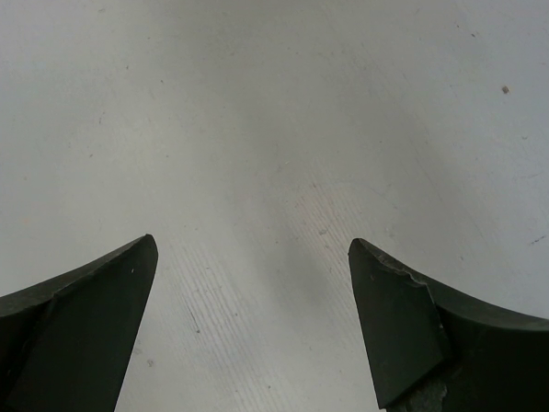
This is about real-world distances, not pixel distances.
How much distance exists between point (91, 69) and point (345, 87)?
238 millimetres

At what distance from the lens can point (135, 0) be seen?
342mm

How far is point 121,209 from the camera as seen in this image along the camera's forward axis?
31.5 cm

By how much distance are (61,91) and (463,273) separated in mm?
393

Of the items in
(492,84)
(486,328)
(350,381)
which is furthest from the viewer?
(492,84)

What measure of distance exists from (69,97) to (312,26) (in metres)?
0.236

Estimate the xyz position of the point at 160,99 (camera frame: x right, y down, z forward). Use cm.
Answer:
(-10.4, -9.7, 32.7)

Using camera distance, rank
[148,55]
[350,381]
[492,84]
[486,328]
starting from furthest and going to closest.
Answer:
[148,55], [492,84], [350,381], [486,328]

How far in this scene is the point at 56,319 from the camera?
0.080 meters

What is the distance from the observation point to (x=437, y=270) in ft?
0.958

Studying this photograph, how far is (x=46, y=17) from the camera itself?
34.6cm

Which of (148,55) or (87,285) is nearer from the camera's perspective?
(87,285)

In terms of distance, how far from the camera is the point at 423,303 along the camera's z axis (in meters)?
0.084

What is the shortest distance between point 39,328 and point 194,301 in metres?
0.234

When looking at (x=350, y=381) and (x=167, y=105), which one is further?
(x=167, y=105)

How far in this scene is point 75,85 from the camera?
13.16 inches

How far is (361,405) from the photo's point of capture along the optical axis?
28.2 cm

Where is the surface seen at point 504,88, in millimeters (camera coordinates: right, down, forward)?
(196, -100, 308)

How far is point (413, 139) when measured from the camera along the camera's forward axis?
30.7cm

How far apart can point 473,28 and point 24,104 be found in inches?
16.45

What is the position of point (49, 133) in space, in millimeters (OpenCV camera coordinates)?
(-211, -68, 330)

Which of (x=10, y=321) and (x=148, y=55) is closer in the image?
(x=10, y=321)

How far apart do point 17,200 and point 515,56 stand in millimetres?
460
